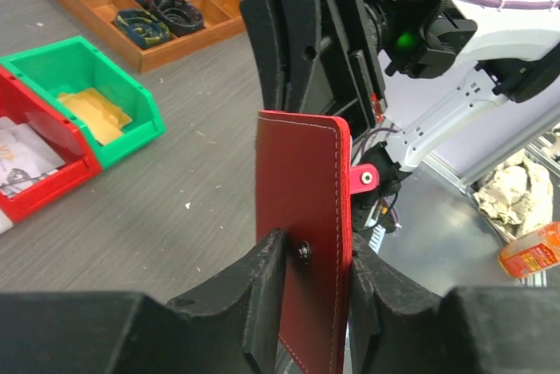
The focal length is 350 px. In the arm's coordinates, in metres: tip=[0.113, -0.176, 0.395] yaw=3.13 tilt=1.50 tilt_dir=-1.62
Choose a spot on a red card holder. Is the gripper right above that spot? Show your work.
Red card holder: pixel (303, 140)
Going straight down, the gripper lands at: (181, 369)
Gap right in the image ≈ -0.020 m, after correcting for the viewing angle (in raw pixels, the point is right of the landing spot)
Gap up in the image ≈ 0.019 m
Image right, in the arm's axes = (cos(yaw), sin(yaw)) = (cos(3.13), sin(3.13)) = (-1.000, 0.012)
Image up, in the arm's axes = (-sin(yaw), cos(yaw)) = (-0.012, -1.000)
Move = gap right · image right + gap up · image up = -0.020 · (-1.000, 0.012) + 0.019 · (-0.012, -1.000) = (0.020, -0.019) m
Goal = tip + move = (0.113, -0.176) + (0.020, -0.019) = (0.133, -0.195) m
Distance to move = √(0.020² + (-0.019)²) = 0.028 m
Lined up (within 0.02 m)? 0.028 ≥ 0.02, so no
